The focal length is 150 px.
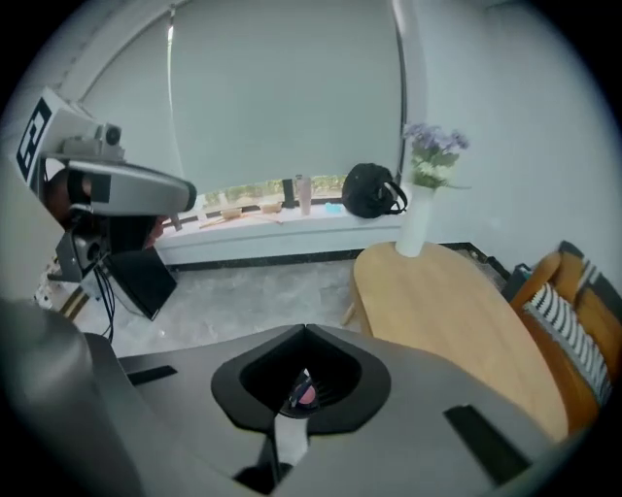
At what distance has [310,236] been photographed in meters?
1.041

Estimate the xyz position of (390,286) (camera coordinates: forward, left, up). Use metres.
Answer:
(0.362, -0.223, -0.096)

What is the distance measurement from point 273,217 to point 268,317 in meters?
0.666

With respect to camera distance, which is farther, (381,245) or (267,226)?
(267,226)

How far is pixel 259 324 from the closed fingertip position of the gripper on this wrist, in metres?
0.789

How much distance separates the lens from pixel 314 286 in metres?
0.974

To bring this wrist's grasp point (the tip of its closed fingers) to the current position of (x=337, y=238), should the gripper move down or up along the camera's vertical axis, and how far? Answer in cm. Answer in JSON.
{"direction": "up", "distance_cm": 15.2}

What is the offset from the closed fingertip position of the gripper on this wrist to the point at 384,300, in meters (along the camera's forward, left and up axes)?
(0.224, -0.196, -0.068)

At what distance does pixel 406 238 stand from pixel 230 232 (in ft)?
3.420

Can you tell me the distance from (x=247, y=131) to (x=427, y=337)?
1322mm

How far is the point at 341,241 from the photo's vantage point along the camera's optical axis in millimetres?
1077

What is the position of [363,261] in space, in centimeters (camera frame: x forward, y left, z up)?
(45.9, -18.2, -3.2)

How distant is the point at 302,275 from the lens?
1.071m

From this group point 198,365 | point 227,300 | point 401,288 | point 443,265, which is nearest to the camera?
point 198,365

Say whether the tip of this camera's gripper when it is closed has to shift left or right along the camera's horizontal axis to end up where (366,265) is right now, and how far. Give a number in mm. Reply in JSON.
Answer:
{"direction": "right", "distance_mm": 192}

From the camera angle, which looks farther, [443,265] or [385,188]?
[385,188]

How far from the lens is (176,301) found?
2.860 ft

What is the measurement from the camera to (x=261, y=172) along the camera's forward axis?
958 mm

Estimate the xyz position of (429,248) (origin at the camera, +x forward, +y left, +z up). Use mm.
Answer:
(484, -479, 11)

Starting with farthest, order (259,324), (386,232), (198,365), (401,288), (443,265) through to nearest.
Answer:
(386,232) → (259,324) → (443,265) → (401,288) → (198,365)

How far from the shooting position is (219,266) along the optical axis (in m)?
1.160

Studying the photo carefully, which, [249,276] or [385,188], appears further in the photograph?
[249,276]

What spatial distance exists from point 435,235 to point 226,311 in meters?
1.737

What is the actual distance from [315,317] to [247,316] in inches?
15.91

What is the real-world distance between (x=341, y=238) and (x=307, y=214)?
12.05 inches

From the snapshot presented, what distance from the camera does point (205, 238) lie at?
3.235 ft

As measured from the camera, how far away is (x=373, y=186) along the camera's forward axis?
772 millimetres
